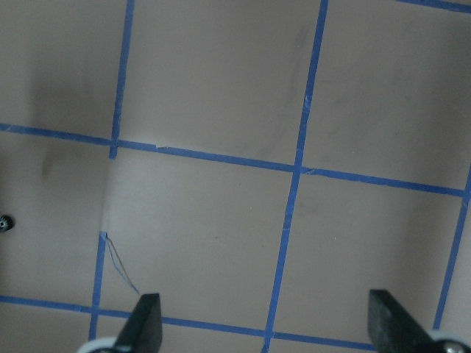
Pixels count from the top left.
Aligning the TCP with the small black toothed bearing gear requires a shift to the left.
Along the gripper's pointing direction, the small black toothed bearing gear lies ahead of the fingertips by 11.5 inches.
